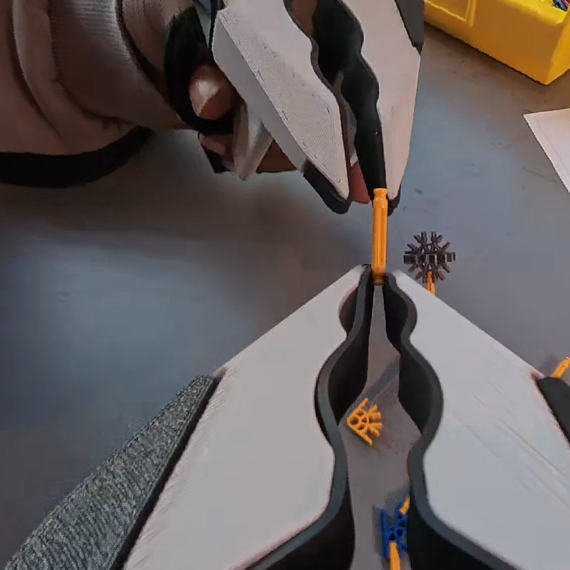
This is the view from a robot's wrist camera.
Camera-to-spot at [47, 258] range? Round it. 30 centimetres.
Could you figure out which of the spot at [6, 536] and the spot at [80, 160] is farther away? The spot at [80, 160].
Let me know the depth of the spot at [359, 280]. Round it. 13 centimetres.
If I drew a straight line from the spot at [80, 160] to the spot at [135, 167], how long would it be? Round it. 3 centimetres.
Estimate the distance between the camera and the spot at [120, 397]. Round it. 24 centimetres.
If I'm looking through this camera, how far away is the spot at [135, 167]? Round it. 34 centimetres.
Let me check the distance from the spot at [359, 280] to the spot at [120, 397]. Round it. 15 centimetres.
